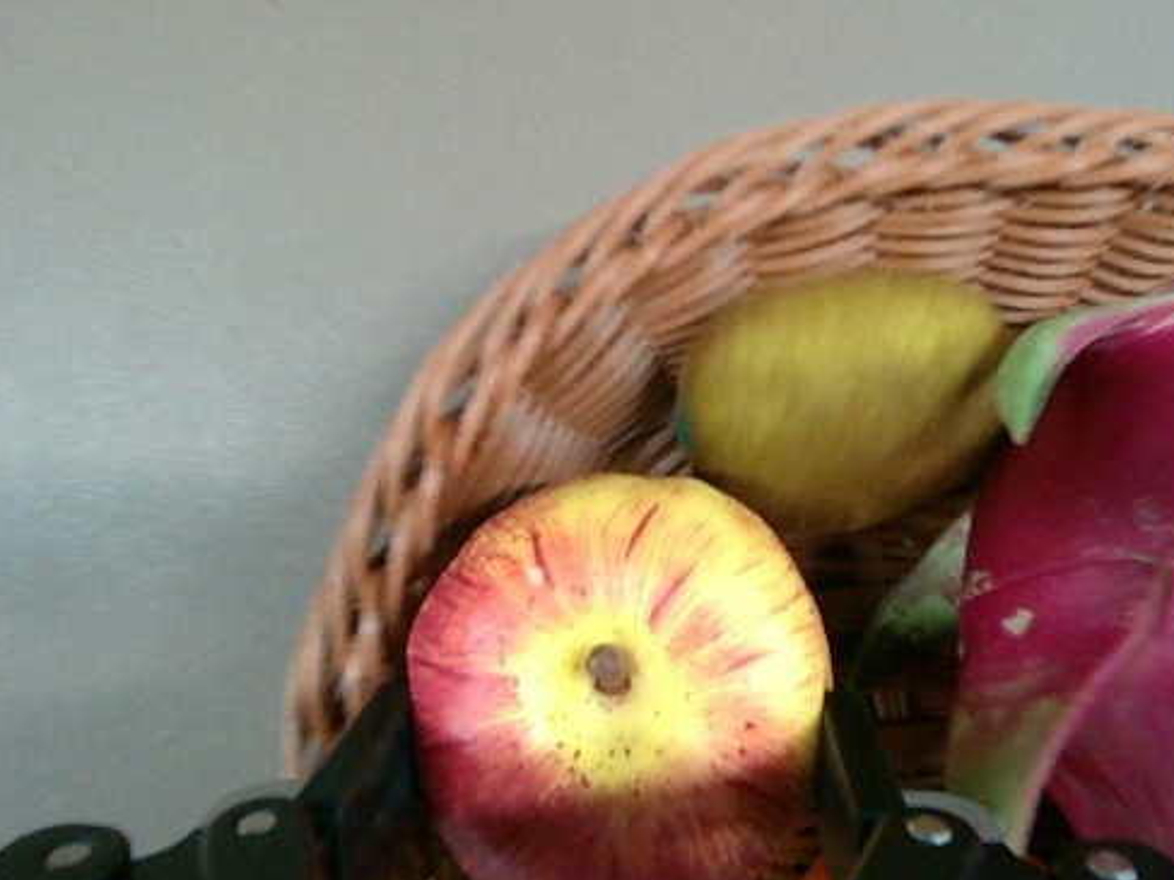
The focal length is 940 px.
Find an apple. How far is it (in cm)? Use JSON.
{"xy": [618, 656], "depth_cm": 13.9}
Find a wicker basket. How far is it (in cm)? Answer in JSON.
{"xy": [1059, 208], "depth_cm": 18.4}
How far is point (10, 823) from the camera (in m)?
0.217
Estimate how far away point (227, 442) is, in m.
0.223
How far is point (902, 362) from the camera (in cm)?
17.0
